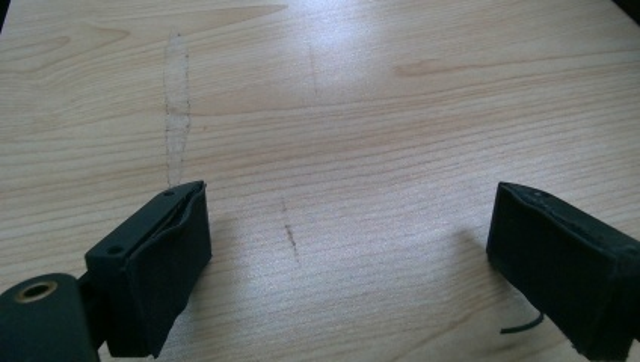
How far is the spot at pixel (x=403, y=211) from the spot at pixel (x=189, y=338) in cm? About 7.3 cm.
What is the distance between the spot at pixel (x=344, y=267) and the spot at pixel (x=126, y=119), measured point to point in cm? About 9.8 cm.
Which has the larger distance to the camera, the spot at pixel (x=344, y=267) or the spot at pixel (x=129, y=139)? The spot at pixel (x=129, y=139).
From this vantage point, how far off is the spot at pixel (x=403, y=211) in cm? About 10.7 cm.
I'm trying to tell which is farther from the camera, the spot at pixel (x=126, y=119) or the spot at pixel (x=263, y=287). The spot at pixel (x=126, y=119).
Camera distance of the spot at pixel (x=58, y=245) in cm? About 10.2 cm.
